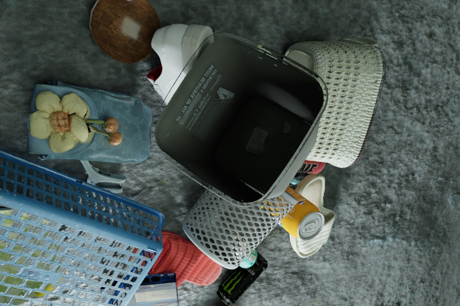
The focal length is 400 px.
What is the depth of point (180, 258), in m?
0.827
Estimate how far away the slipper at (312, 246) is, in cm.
98.5
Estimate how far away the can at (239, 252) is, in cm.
91.3
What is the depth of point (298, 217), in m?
0.835
